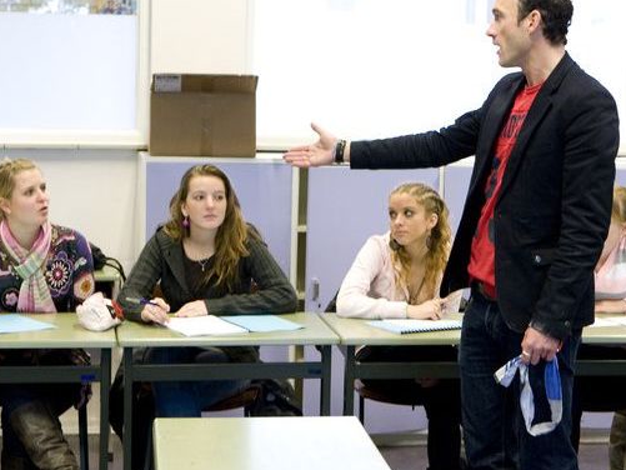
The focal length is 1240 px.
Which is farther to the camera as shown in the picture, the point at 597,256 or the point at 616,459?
the point at 616,459

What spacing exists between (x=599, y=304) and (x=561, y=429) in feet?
4.35

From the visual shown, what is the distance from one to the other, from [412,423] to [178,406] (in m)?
1.54

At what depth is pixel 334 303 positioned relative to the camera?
178 inches

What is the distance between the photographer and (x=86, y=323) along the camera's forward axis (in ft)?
13.0

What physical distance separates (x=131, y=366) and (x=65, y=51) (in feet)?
6.47

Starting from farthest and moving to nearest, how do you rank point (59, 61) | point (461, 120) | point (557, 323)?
point (59, 61) → point (461, 120) → point (557, 323)

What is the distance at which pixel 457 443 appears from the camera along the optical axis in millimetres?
4345

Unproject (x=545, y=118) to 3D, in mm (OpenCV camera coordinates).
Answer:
(587, -295, 3140)

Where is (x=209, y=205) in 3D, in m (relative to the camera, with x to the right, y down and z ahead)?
(-0.36, -0.10, 4.27)

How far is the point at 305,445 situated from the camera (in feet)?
9.00

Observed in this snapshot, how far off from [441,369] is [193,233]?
1.01 meters

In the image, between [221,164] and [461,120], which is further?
[221,164]

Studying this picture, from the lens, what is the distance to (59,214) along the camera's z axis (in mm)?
5378

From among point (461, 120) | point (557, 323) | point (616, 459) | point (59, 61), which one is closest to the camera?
point (557, 323)

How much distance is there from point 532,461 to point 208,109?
2.34 meters

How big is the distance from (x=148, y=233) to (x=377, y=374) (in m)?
1.42

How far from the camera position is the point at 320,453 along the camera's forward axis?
2.70m

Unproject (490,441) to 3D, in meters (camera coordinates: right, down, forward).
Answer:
(0.49, 0.57, 3.42)

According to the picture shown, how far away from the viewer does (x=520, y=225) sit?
3.17 metres

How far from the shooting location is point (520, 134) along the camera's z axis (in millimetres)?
3177

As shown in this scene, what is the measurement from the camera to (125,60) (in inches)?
214

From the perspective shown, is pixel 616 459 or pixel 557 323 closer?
pixel 557 323
